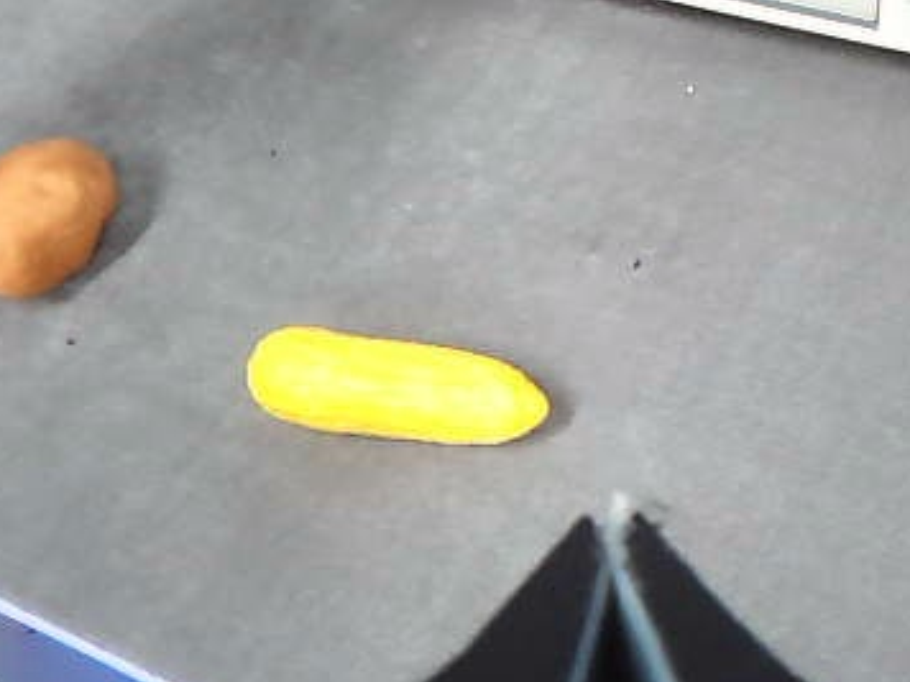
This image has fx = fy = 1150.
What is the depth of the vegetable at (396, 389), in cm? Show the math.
True size ≈ 13.2 cm
Opposite edges: (249, 368), (545, 412)
Size in pixels = √((545 − 249)² + (412 − 368)²) = 299 px
Distance from the camera = focal length × true size / size in pixels = 1150 × 13.2 / 299 = 50.8 cm
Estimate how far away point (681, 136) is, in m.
0.595
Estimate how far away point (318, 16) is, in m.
0.680
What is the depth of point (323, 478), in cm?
51.1
